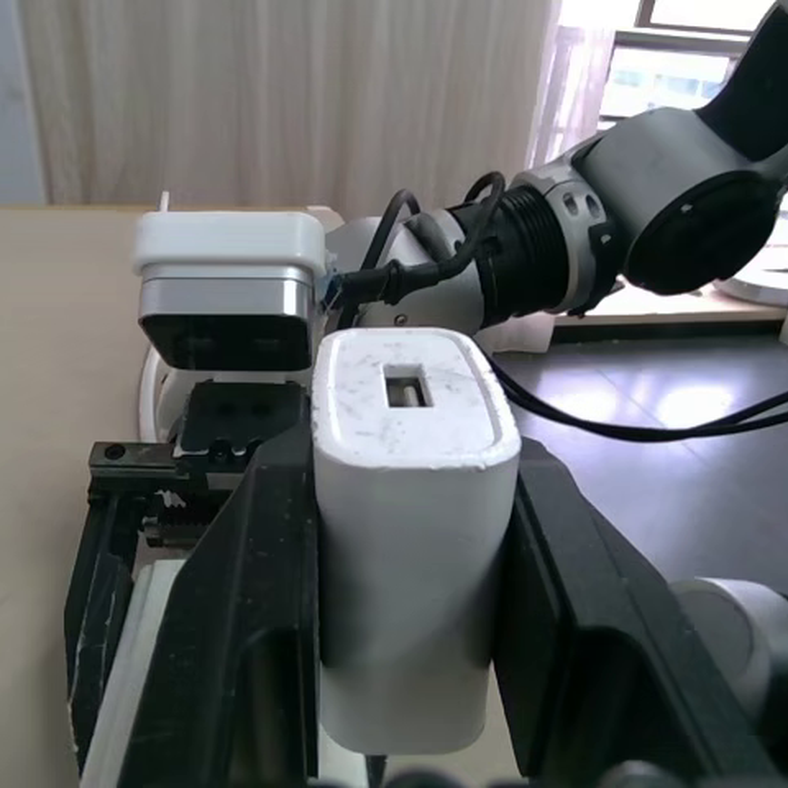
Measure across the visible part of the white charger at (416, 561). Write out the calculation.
Physical span ≈ 5.7 cm
Edges: (416, 329), (416, 752)
Span in pixels = 752 - 329 = 423 px
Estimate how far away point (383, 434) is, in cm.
7.0
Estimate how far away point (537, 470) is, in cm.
7.9
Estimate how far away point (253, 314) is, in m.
0.156
